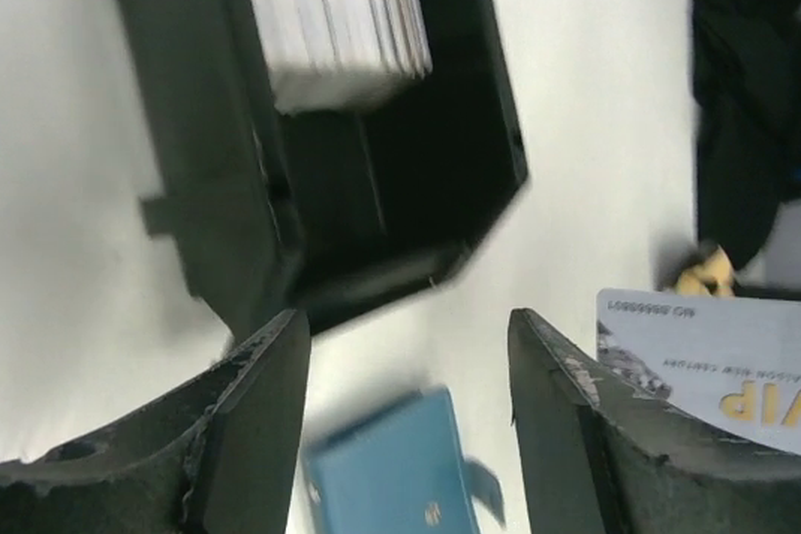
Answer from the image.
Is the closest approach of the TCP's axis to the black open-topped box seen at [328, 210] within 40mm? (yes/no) No
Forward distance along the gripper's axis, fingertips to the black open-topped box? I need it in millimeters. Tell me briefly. Roughly 107mm.
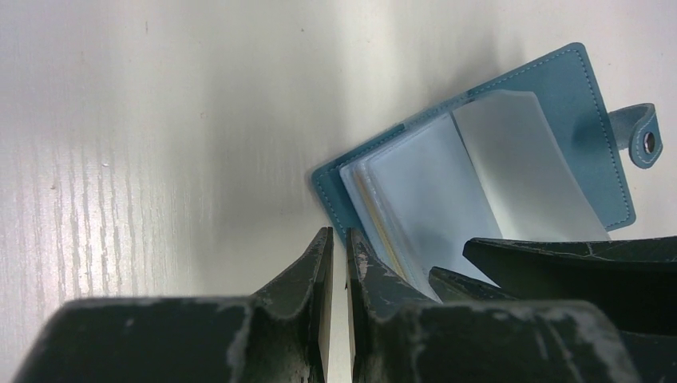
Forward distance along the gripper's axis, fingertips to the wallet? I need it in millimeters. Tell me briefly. Roughly 39mm.
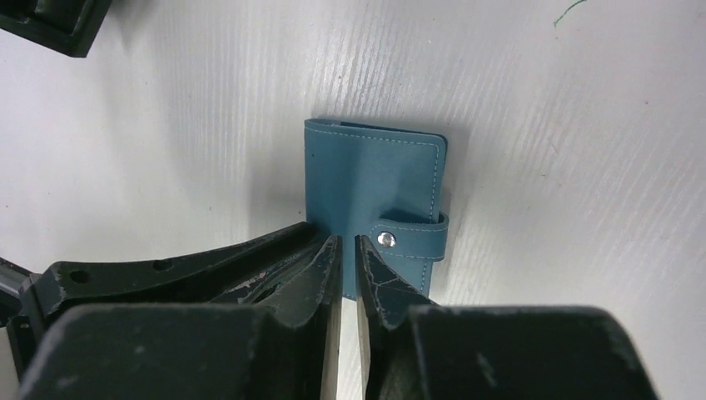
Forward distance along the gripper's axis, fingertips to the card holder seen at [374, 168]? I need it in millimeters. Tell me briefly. Roughly 46mm.
